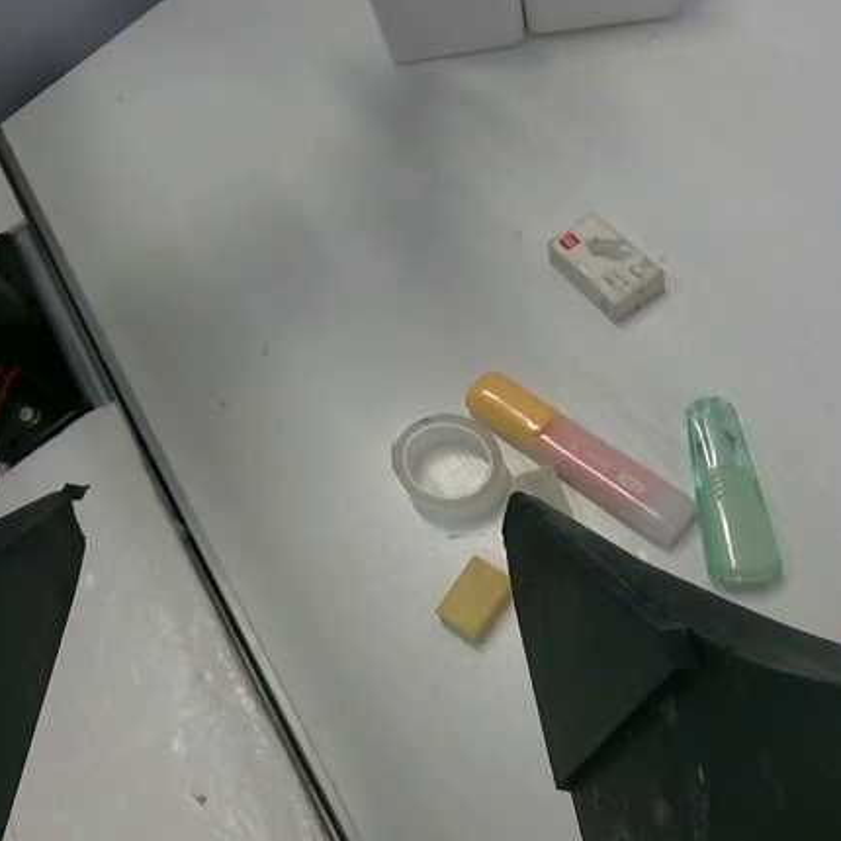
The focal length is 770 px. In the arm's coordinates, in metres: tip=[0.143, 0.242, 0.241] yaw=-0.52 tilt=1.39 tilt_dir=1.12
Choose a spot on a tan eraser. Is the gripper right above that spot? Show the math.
Tan eraser: pixel (480, 595)
Going straight down, the gripper lands at: (495, 693)
Gap right in the picture ≈ -0.001 m
Gap up in the picture ≈ 0.041 m
Picture right, in the arm's axes = (cos(yaw), sin(yaw)) = (cos(-0.52), sin(-0.52)) = (0.868, -0.497)
Picture up, in the arm's axes = (-sin(yaw), cos(yaw)) = (0.497, 0.868)
Move = gap right × picture right + gap up × picture up = -0.001 × (0.868, -0.497) + 0.041 × (0.497, 0.868) = (0.020, 0.036) m
Goal = tip + move = (0.143, 0.242) + (0.020, 0.036) = (0.163, 0.278) m
Distance to move = √(0.020² + 0.036²) = 0.041 m
Lined up (within 0.02 m)? 0.041 ≥ 0.02, so no
